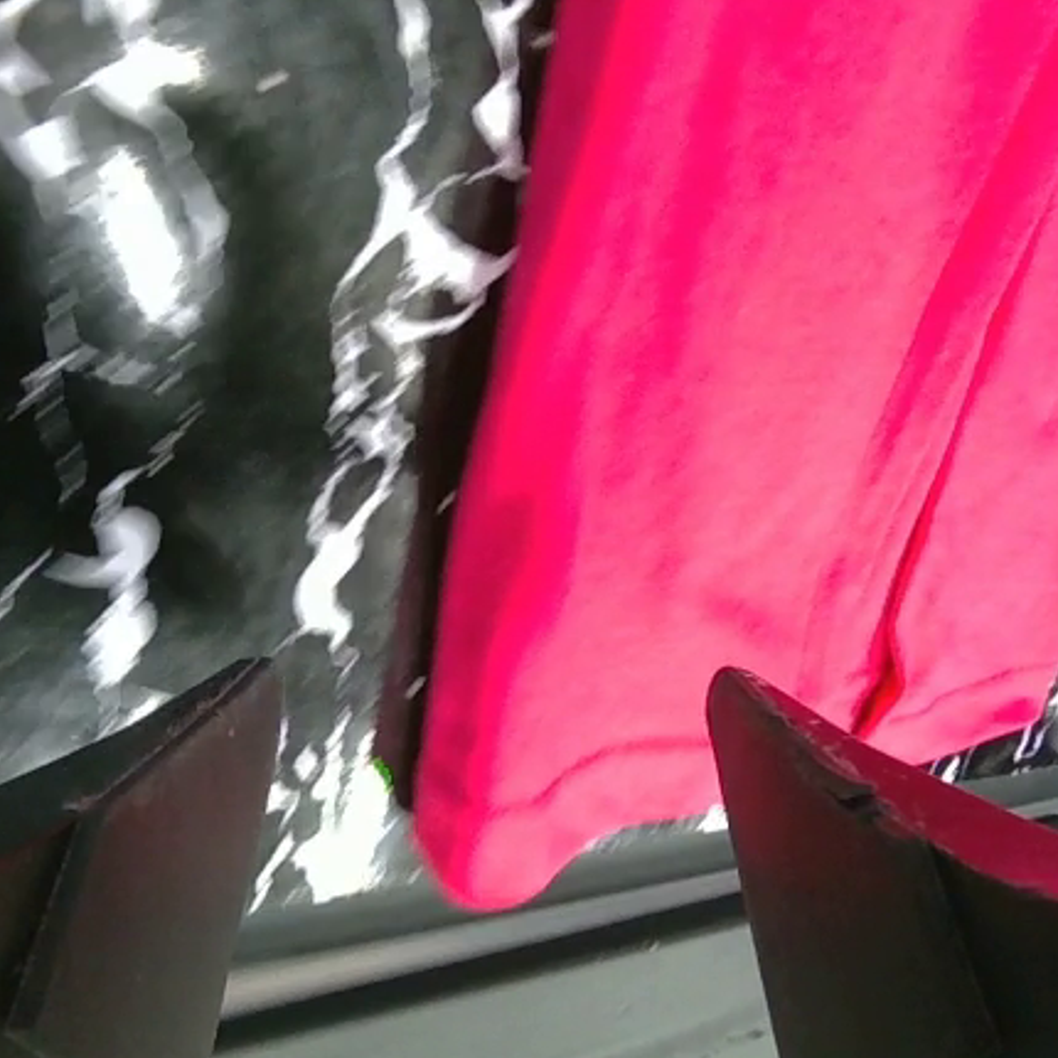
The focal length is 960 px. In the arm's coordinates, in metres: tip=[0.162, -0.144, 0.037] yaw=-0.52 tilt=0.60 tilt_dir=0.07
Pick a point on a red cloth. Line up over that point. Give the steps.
Red cloth: pixel (886, 244)
Spot straight below the gripper: (407, 594)
Gap right in the picture ≈ 0.104 m
Gap up in the picture ≈ 0.052 m
Picture right, in the arm's axes = (cos(yaw), sin(yaw)) = (cos(-0.52), sin(-0.52)) = (0.868, -0.497)
Picture up, in the arm's axes = (-sin(yaw), cos(yaw)) = (0.497, 0.868)
Move = gap right × picture right + gap up × picture up = 0.104 × (0.868, -0.497) + 0.052 × (0.497, 0.868) = (0.116, -0.007) m
Goal = tip + move = (0.162, -0.144) + (0.116, -0.007) = (0.278, -0.151) m
Distance to move = √(0.116² + (-0.007)²) = 0.116 m
Lined up before the move (within 0.02 m)? 0.116 ≥ 0.02, so no
